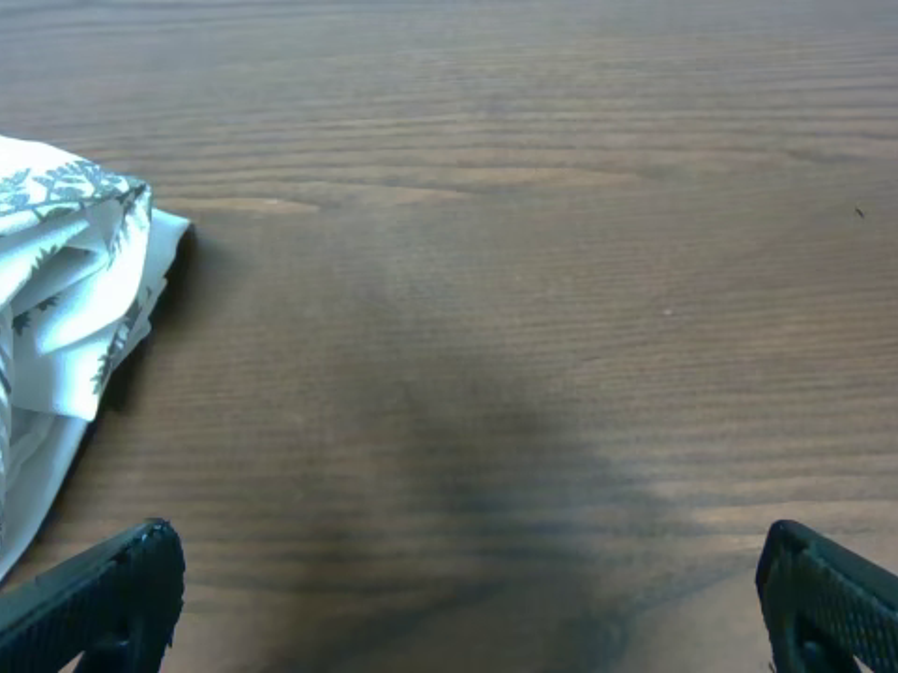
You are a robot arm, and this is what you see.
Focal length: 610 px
is the leaf-print cloth at pixel [17, 242] more right than the gripper fingers
[A] No [B] Yes
[A] No
How far in front of the tool tip does the leaf-print cloth at pixel [17, 242] sit along the tool axis, ignoring sideways offset?
[A] 6 cm [B] 8 cm
[B] 8 cm
you need to point at the leaf-print cloth at pixel [17, 242] - up or down in your camera picture?
[A] up [B] down
[A] up
